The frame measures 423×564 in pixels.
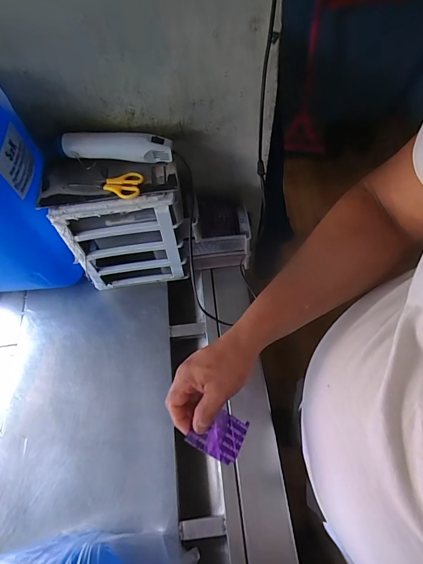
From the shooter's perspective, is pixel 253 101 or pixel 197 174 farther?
pixel 197 174

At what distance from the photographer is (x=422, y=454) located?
0.709ft

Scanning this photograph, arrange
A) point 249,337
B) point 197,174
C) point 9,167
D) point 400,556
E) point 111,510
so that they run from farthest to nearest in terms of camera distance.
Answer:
point 197,174
point 111,510
point 9,167
point 249,337
point 400,556

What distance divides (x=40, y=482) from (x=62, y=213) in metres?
0.48

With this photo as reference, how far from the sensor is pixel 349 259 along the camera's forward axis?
0.35 meters

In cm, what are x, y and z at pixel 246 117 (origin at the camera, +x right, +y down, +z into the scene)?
(6.5, -30.3, 61.8)

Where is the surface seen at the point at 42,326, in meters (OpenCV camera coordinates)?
(-0.375, 0.098, 0.742)

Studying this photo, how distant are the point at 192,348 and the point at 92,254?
0.935 feet

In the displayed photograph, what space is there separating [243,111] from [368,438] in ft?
1.81

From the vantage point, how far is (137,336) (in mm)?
712

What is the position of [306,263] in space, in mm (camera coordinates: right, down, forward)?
(102, -20, 360)

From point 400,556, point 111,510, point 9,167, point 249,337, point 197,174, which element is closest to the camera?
point 400,556

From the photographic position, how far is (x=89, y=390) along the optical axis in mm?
664

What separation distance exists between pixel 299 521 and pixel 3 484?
81.6 centimetres

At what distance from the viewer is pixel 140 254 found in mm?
688

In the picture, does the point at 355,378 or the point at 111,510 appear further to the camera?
the point at 111,510

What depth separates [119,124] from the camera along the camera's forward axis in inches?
23.48

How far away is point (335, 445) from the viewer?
0.28m

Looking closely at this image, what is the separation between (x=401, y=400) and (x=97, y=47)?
558 mm

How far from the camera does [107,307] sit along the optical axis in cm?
75.1

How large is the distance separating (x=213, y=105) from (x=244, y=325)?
1.352 ft

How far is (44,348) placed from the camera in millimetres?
714

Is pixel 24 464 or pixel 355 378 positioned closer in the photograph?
pixel 355 378
